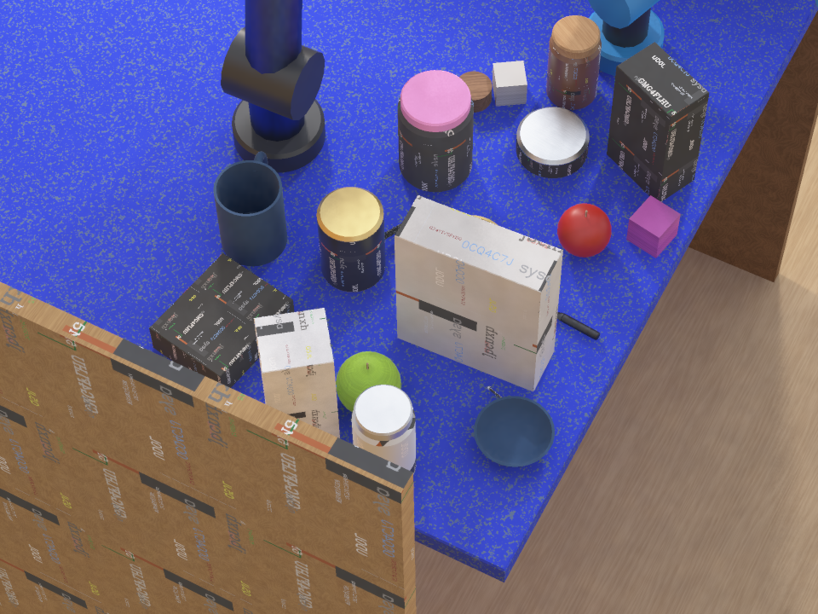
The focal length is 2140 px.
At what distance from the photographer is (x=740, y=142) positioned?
2.537m

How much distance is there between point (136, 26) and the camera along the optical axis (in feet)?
8.661

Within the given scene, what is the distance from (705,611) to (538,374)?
0.841m

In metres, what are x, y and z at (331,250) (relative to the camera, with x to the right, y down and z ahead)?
(-0.086, -0.063, 2.364)

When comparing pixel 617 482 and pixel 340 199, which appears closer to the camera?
pixel 340 199

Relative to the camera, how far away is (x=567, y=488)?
3157 mm

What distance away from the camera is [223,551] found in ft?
6.278

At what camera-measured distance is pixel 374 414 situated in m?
2.201

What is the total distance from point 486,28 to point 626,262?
378mm

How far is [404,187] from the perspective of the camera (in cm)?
250.6

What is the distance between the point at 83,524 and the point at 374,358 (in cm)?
41.2

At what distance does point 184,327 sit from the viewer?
2.356 meters

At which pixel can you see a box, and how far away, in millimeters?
[656, 122], 2381 millimeters

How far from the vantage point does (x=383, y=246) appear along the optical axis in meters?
2.397

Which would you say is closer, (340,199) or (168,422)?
(168,422)

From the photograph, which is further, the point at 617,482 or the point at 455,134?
the point at 617,482

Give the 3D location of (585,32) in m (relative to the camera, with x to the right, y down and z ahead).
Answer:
(0.205, -0.318, 2.483)

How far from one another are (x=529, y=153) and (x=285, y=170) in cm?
28.6
